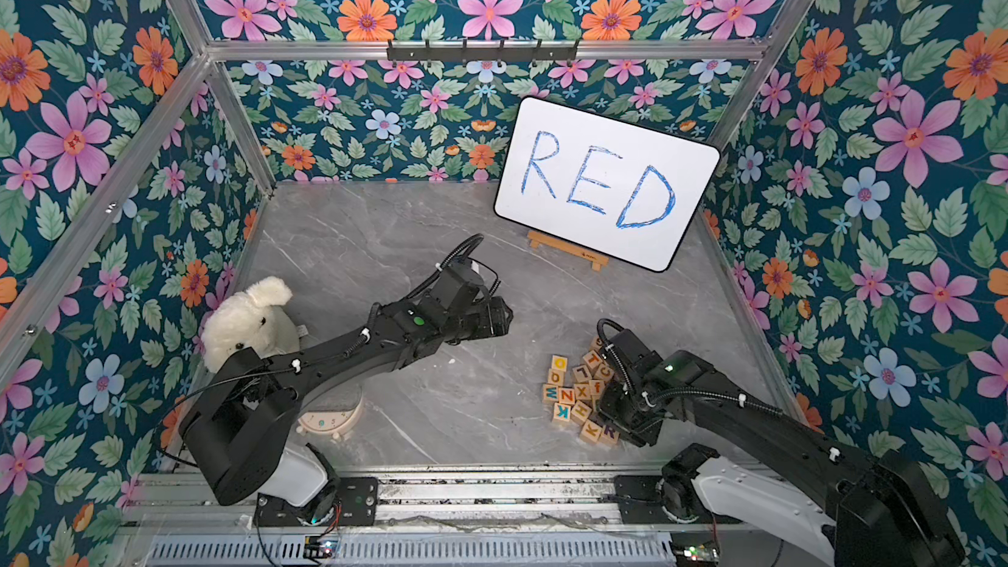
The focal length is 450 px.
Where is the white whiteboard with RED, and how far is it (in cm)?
(636, 207), 95.1 cm
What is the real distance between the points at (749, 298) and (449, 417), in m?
0.756
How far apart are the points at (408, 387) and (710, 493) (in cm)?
52.6
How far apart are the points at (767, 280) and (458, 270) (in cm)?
75.8
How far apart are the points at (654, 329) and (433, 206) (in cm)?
60.2
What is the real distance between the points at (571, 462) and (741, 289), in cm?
61.5
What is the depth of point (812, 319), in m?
0.872
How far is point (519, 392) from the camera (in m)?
0.875
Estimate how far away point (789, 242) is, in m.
0.926
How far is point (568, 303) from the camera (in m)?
1.001
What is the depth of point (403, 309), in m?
0.630
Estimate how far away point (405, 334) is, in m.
0.586
